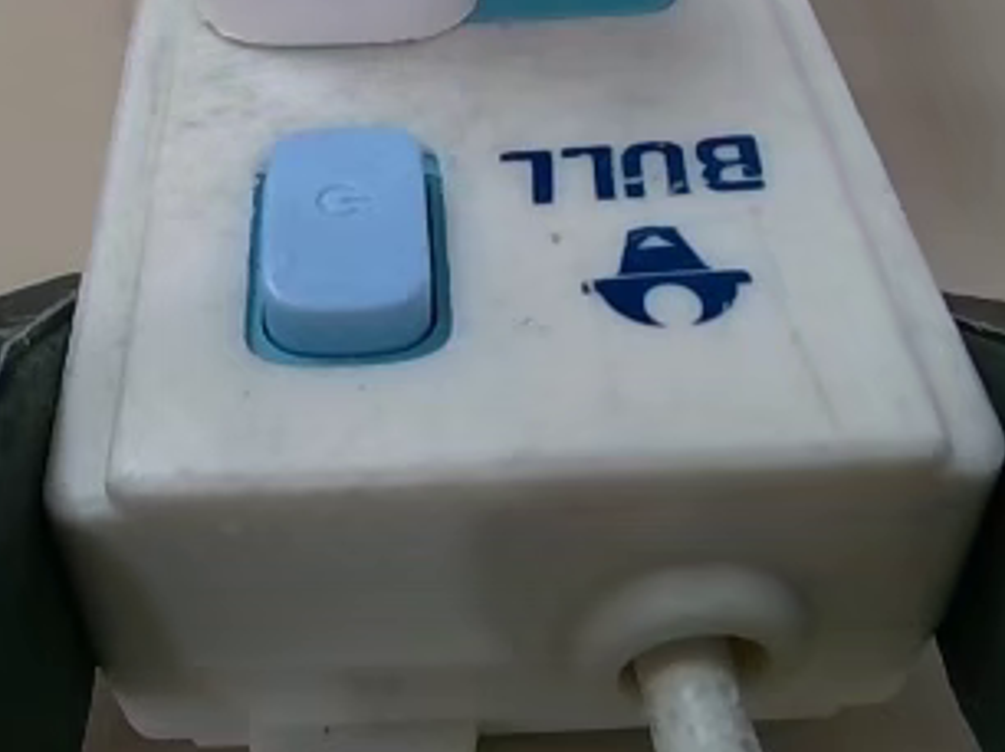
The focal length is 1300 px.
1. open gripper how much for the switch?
I'd put it at 1.1 cm.
